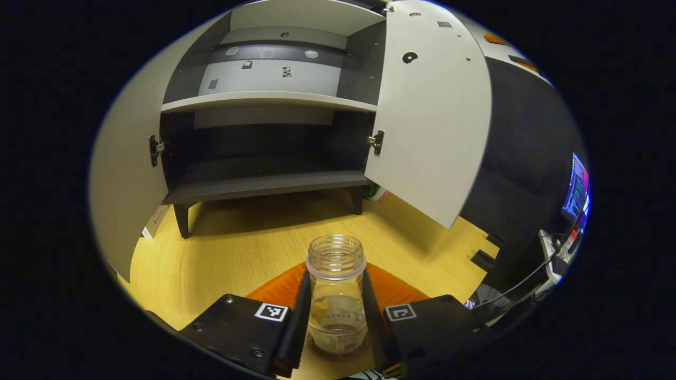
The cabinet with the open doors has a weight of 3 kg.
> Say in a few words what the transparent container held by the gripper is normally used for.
Holding liquids or food
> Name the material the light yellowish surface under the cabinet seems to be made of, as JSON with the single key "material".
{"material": "wood"}
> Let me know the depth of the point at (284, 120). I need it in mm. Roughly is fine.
461
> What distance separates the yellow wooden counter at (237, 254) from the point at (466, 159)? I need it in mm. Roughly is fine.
413
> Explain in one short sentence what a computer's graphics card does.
A graphics card processes and produces the images shown on a computer's display.
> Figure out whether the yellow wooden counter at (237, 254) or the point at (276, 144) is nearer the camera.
yellow wooden counter at (237, 254)
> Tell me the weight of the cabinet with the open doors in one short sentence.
The cabinet with the open doors weighs 3 kg.
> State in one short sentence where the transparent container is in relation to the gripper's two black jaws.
The transparent container is between the gripper's two black jaws.
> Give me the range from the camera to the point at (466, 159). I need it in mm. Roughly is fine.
175
